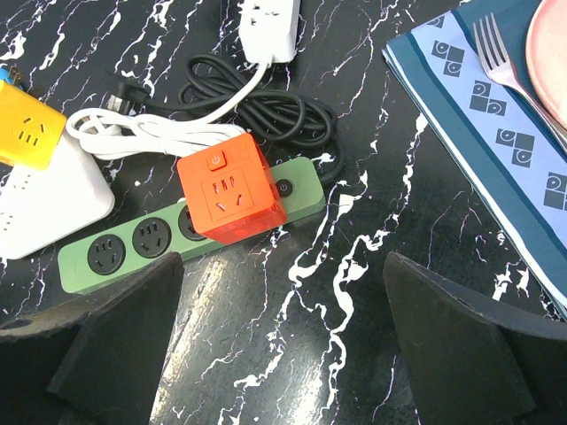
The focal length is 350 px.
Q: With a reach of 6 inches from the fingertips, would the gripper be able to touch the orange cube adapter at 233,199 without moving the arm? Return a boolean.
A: true
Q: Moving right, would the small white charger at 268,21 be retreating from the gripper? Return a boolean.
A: false
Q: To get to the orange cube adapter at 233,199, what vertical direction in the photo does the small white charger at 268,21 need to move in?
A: down
